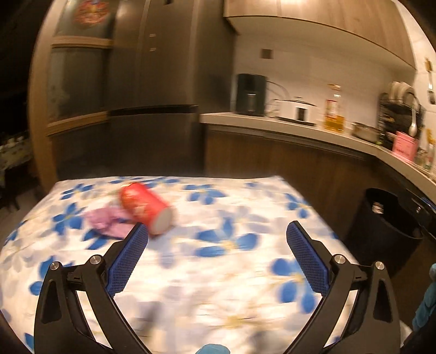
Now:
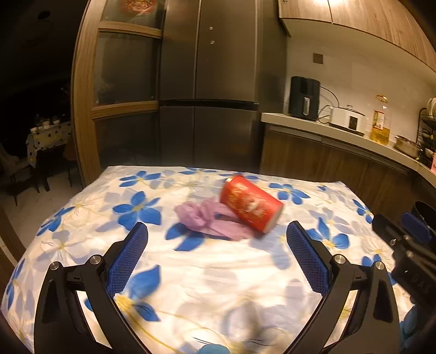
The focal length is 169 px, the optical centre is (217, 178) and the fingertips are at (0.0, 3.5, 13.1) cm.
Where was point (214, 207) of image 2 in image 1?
[115, 212]
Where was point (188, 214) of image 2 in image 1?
[91, 219]
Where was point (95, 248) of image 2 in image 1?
[37, 250]
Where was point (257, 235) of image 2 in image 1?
[152, 236]
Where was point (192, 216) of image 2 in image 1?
[93, 221]
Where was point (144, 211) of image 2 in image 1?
[72, 219]
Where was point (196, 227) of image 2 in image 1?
[100, 230]
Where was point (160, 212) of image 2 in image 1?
[81, 219]
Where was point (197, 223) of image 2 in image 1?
[98, 227]
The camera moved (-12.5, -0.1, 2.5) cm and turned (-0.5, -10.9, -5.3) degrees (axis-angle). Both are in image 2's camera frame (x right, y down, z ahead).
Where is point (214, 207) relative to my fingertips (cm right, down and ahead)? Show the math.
In image 1: (115, 212)
Lens distortion: too large to triangulate
Estimated depth ≈ 23.9 cm
Right of the camera = (x - centre x) × depth / focal length = (214 - 217) × 23.9 / 169 = -0.4 cm
Down from the camera = (y - centre y) × depth / focal length = (207 - 178) × 23.9 / 169 = 4.1 cm
From the fingertips = (right, down, depth) - fingertips = (-0.4, 4.1, 23.9) - (0.0, 3.5, 13.1) = (-0.4, 0.6, 10.8) cm
Between the fingers? no
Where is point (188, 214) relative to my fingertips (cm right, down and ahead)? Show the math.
In image 1: (91, 219)
Lens distortion: too large to triangulate
Estimated depth ≈ 22.0 cm
Right of the camera ≈ -3.8 cm
Down from the camera ≈ 4.9 cm
From the fingertips = (right, down, depth) - fingertips = (-3.8, 4.9, 22.0) - (0.0, 3.5, 13.1) = (-3.8, 1.4, 8.9) cm
Between the fingers? no
